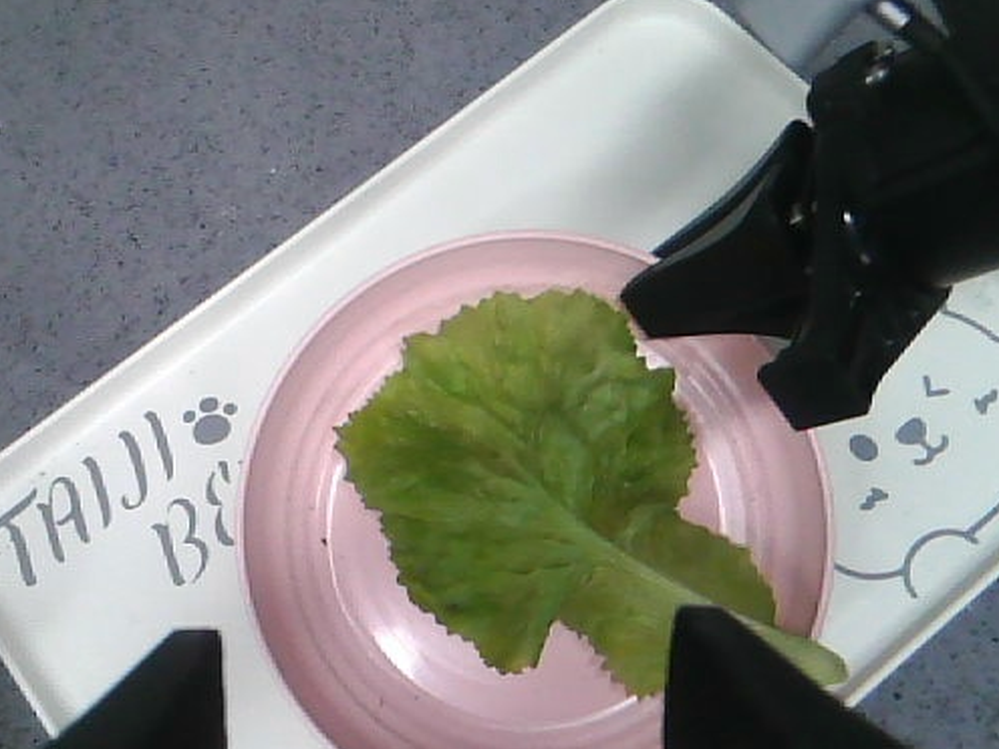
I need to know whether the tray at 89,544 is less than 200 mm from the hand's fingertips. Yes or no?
No.
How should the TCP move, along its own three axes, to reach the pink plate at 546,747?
Right by 39 mm, then down by 154 mm, then forward by 176 mm.
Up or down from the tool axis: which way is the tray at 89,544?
Down.
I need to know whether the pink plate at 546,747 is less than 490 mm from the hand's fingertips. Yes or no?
Yes.
